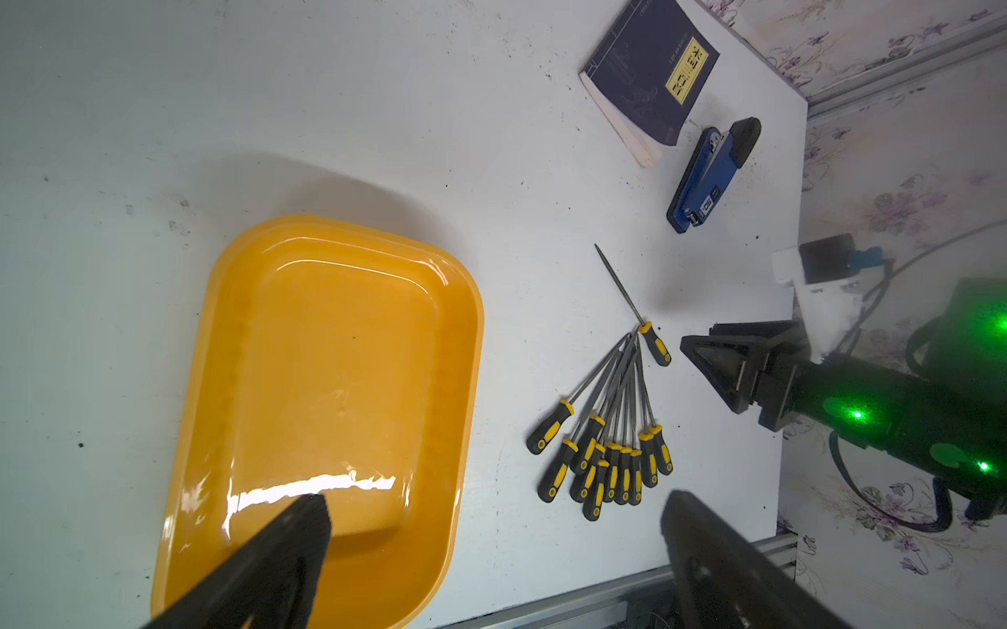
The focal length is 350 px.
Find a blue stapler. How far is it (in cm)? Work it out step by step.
Position in the image: (721, 151)
Edges: (677, 232), (738, 121)
Apparent size = √((738 − 677)² + (232 − 121)²) = 127 px
Real size ≈ 15.4 cm
Depth = focal length × real size ÷ apparent size = 350 × 15.4 ÷ 127 = 42.4 cm
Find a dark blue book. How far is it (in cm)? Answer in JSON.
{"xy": [652, 62], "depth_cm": 41.9}
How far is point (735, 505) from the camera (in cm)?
53.5
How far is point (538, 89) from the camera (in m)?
0.363
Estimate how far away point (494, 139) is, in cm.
34.0
